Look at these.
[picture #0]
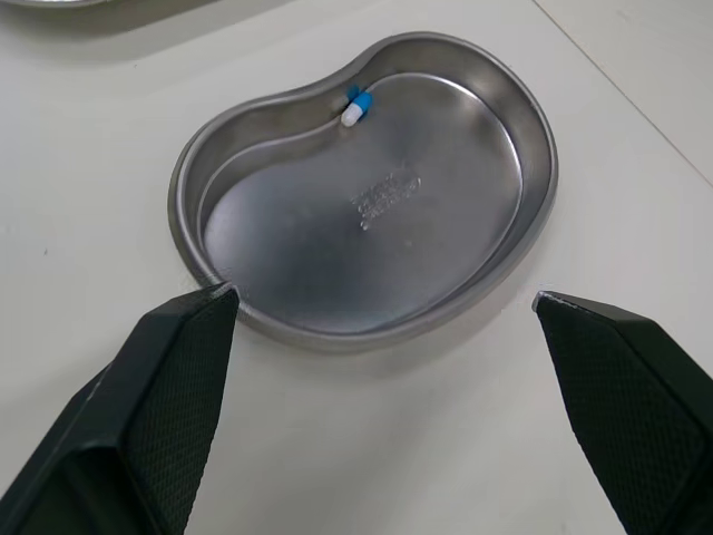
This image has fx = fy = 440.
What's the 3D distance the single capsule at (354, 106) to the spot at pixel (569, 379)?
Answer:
Roughly 16.1 cm.
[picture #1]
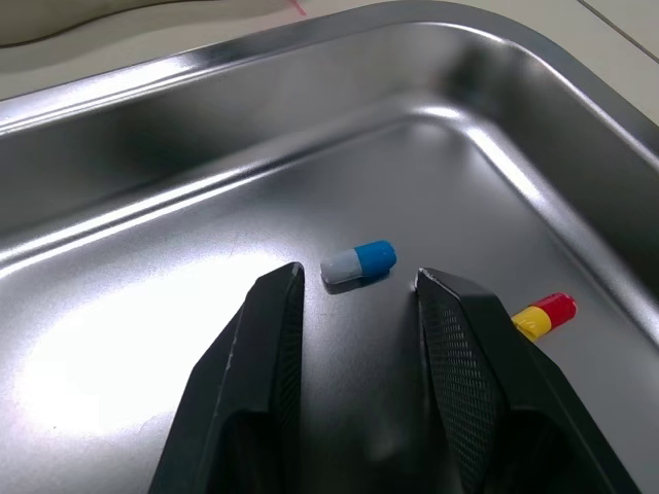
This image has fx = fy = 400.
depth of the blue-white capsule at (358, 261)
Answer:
Its depth is about 10.5 cm.
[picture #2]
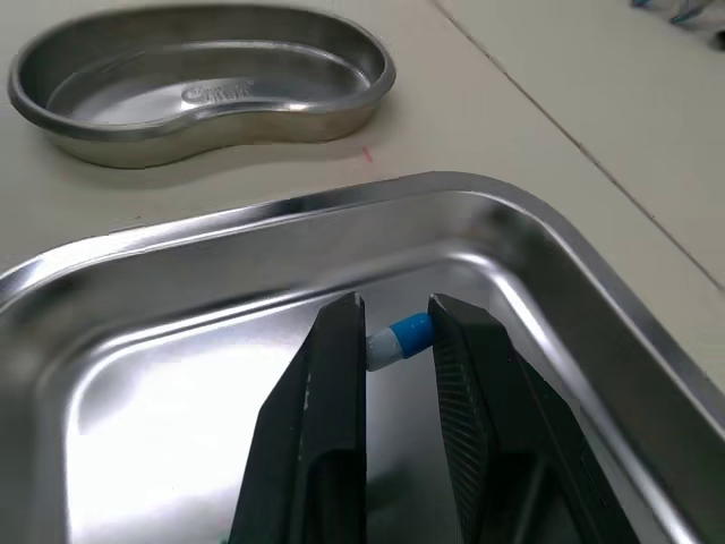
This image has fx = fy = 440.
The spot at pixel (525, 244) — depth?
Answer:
Close to 17.3 cm.
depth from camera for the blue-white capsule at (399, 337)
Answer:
9.5 cm.
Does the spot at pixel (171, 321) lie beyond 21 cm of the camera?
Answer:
No.
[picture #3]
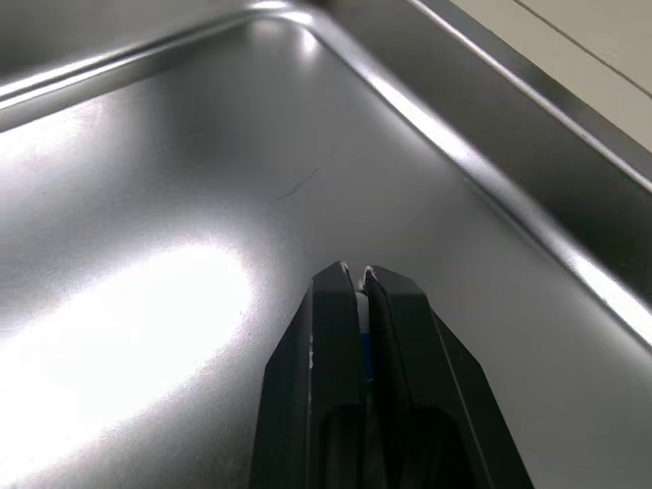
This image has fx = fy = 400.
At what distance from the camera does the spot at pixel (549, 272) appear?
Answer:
The camera is 12.7 cm from the spot at pixel (549, 272).
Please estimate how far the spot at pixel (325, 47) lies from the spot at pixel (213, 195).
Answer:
That's roughly 7.8 cm.
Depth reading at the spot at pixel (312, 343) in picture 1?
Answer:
The camera is 10.3 cm from the spot at pixel (312, 343) in picture 1.
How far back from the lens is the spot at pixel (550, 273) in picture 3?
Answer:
About 12.7 cm from the camera.
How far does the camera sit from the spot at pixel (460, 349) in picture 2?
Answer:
7.3 cm from the camera.
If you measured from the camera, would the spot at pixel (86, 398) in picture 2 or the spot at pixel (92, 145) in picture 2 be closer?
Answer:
Should be the spot at pixel (86, 398) in picture 2.
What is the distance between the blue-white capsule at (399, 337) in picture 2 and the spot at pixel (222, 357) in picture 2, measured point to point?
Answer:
That's roughly 7.8 cm.
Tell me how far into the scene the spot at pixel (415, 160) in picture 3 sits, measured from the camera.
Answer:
14.2 cm from the camera.
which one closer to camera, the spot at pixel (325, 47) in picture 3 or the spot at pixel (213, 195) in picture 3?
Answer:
The spot at pixel (213, 195) in picture 3.
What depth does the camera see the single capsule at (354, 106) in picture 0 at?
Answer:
Its depth is about 20.5 cm.
